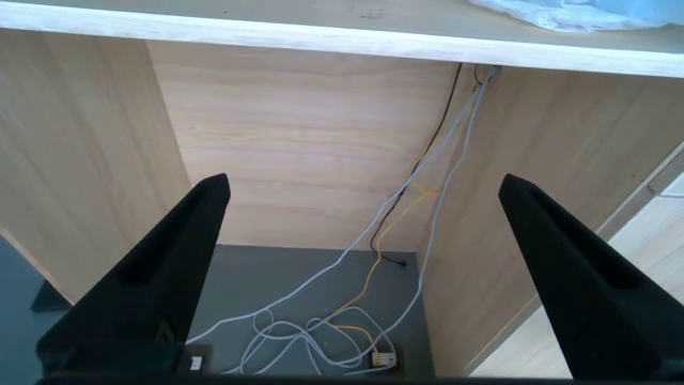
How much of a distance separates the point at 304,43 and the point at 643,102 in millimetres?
418

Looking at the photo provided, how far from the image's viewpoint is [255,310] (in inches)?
44.78

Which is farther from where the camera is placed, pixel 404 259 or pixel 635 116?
pixel 404 259

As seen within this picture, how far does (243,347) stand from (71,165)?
2.315 feet

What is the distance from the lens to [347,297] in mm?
1179

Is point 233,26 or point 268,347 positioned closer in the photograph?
point 233,26

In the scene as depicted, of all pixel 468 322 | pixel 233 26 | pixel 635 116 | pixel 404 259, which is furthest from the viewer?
pixel 404 259

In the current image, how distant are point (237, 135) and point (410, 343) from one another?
0.789 meters

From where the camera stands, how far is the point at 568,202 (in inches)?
21.37

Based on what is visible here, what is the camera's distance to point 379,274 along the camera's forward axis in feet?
4.053

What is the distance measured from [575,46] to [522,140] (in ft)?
1.421

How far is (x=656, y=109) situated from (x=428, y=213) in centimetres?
74.1

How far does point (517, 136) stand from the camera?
68.4 cm

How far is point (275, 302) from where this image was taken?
45.60 inches

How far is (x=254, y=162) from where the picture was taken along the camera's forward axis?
0.997 m

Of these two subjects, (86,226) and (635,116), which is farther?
(86,226)

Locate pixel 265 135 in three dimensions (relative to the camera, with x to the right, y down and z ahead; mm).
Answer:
(-203, -176, 933)

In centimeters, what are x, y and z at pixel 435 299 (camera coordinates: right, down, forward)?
(27.0, 28.5, 107.4)

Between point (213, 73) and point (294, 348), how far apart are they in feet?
2.571

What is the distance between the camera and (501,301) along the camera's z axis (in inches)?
28.13

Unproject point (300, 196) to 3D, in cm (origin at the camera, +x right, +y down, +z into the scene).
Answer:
(-13.0, -2.1, 109.5)

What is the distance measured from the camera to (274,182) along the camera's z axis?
1053mm

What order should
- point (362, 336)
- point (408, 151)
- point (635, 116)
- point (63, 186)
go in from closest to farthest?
1. point (635, 116)
2. point (63, 186)
3. point (408, 151)
4. point (362, 336)
